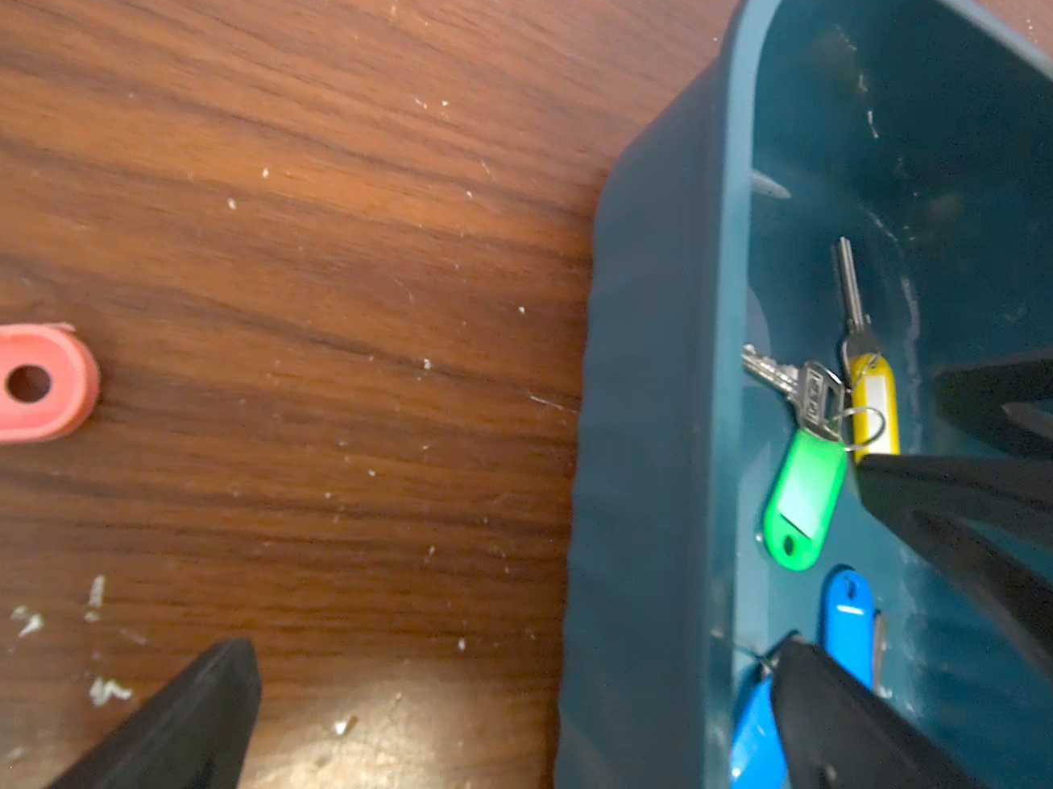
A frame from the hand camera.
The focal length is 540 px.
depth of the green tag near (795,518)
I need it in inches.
The camera is 6.7 in from the green tag near (795,518).
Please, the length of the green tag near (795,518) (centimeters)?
around 4.1 cm
